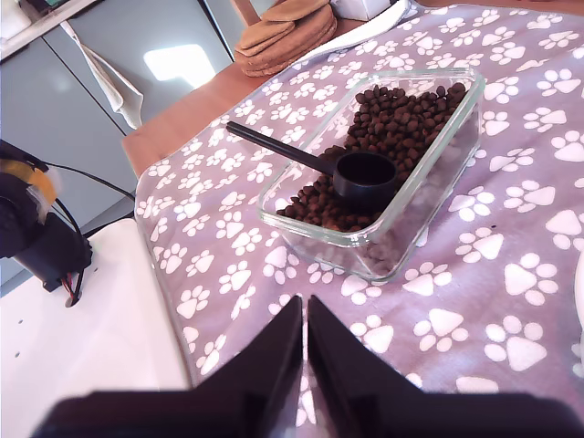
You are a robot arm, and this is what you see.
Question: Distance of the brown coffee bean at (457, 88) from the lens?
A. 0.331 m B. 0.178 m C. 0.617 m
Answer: A.

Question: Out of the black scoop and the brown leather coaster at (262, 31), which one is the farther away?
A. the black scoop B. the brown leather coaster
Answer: B.

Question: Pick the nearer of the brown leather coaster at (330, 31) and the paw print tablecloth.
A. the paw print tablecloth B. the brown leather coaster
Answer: A.

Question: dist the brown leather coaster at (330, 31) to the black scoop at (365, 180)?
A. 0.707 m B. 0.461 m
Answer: B.

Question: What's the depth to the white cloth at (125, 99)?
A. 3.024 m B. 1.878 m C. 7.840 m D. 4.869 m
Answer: B.

